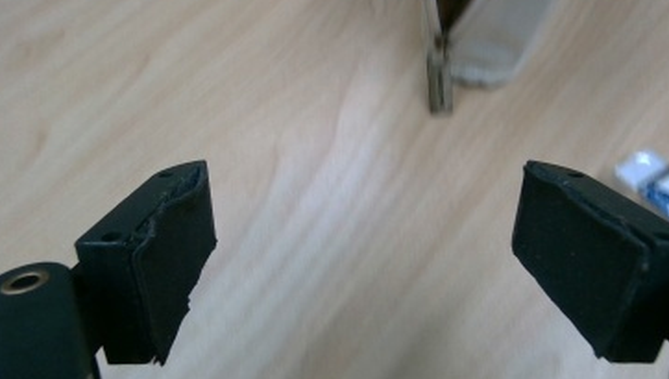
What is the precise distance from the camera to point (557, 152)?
163mm

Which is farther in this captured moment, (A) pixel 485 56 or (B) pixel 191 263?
(A) pixel 485 56

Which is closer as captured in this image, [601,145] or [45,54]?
[601,145]

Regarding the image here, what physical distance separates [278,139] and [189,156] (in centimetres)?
4.1

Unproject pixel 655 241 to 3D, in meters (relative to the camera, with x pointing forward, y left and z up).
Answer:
(0.063, -0.051, -0.008)

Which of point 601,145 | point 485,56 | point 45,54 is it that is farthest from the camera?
point 45,54

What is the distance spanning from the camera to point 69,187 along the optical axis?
180mm

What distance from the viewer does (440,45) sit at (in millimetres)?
178

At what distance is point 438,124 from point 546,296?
8.1cm

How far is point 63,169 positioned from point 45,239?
0.036 meters

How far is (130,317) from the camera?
0.068 m

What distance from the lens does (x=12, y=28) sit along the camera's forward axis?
242mm

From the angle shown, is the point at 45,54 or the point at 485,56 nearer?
the point at 485,56

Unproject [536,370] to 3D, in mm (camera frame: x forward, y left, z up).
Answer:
(126, -65, -58)

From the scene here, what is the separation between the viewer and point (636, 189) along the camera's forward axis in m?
0.146

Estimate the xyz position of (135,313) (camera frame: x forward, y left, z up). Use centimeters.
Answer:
(6.7, 3.4, -2.1)

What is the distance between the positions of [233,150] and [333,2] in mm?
106

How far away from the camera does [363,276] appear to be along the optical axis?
14.6cm

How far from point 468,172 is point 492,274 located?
4.2cm

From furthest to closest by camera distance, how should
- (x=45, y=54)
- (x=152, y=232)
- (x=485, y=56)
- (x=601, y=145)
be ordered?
(x=45, y=54) > (x=485, y=56) > (x=601, y=145) > (x=152, y=232)

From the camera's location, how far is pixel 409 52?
0.652 ft

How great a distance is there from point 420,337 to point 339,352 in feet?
0.092

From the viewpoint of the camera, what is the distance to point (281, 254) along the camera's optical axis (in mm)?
153
